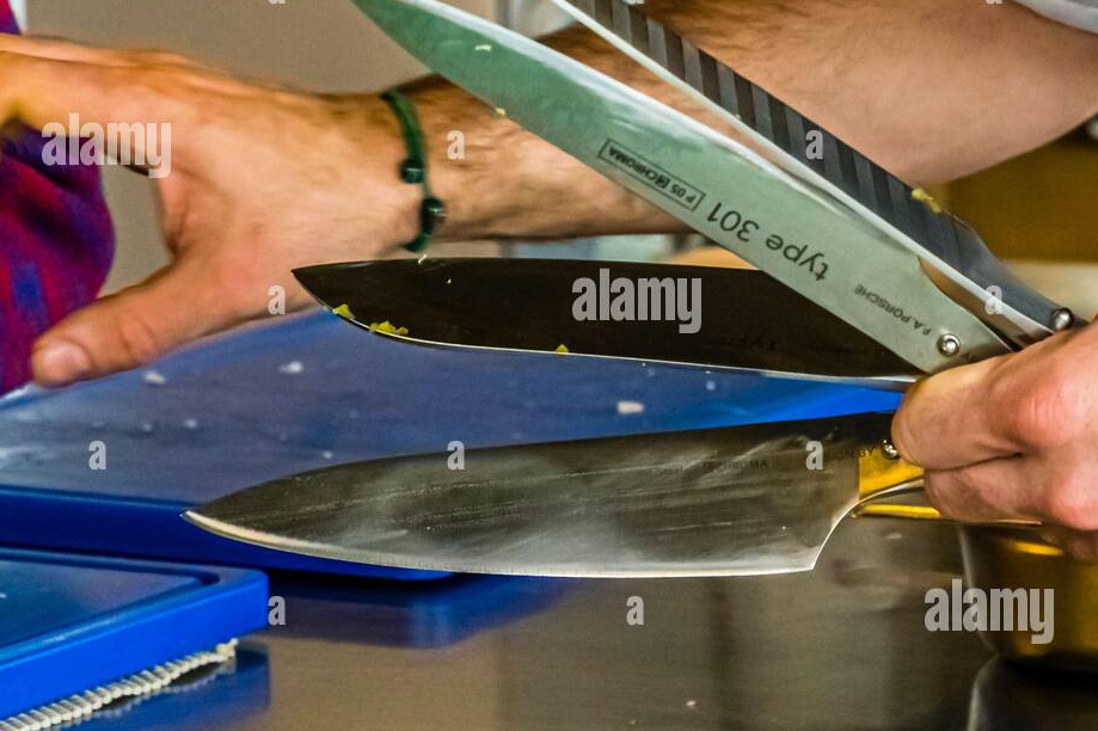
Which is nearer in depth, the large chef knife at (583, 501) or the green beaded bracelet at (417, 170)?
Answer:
The large chef knife, it seems.
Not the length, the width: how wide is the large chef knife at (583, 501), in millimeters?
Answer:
Close to 39 millimeters.
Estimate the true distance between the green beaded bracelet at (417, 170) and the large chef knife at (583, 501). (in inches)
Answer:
That's roughly 9.4 inches.
